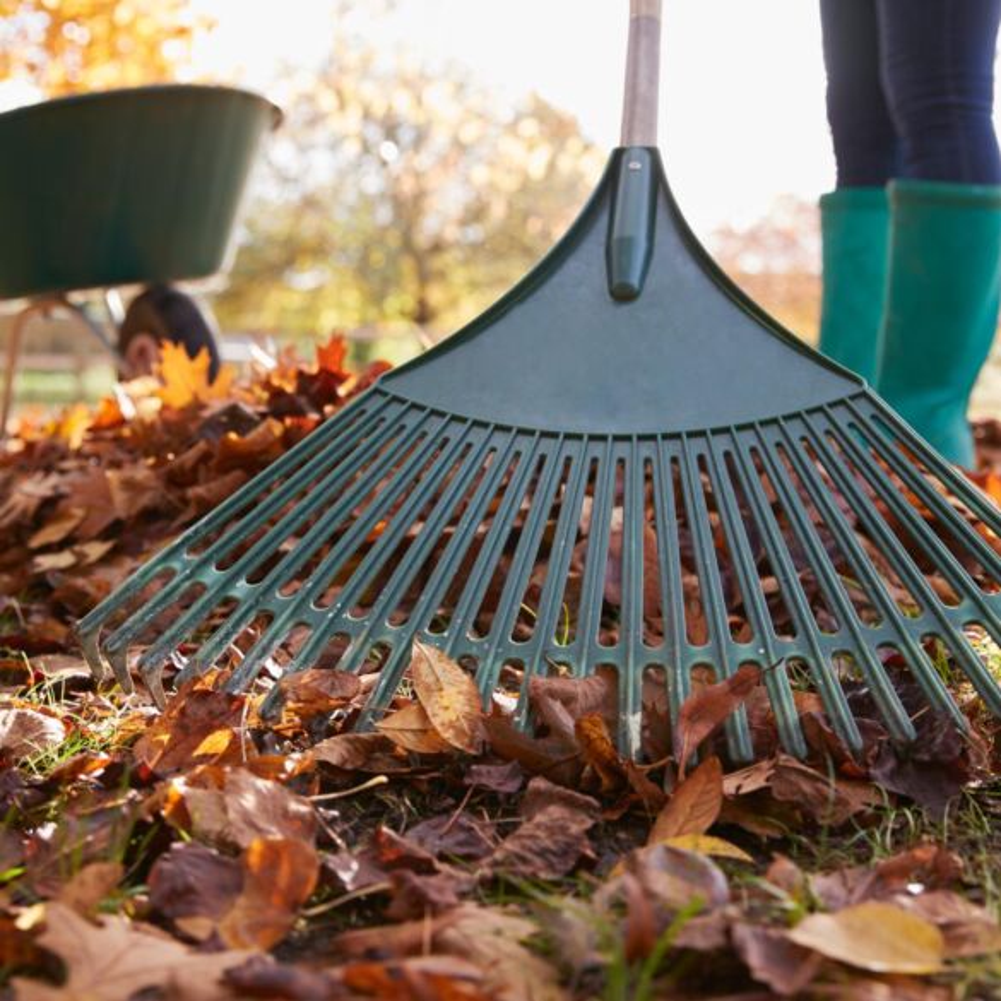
The longest measurement of the orange leaf at 447,697 is around 0.08 m.
The width of the rake tine at 712,592 is 0.01 m.
The segment joining the rake tine at 712,592 and the fallen leaf at 875,938 has a length of 0.33 m.
Side to side, the width of the fallen leaf at 875,938 is about 0.04 m.
The estimated width of the orange leaf at 447,697 is 0.04 m.
